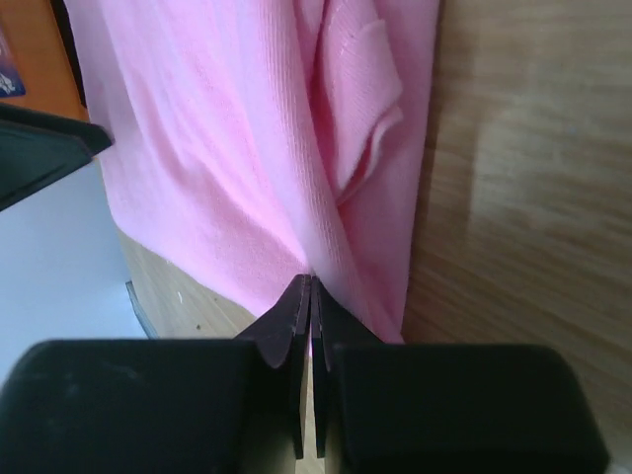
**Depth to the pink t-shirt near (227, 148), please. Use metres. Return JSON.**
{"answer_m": 0.161}

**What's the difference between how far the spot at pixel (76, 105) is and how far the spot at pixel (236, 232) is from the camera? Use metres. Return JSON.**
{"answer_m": 0.226}

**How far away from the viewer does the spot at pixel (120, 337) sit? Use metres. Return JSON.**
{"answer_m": 0.862}

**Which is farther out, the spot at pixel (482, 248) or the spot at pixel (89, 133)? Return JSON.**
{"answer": "spot at pixel (89, 133)"}

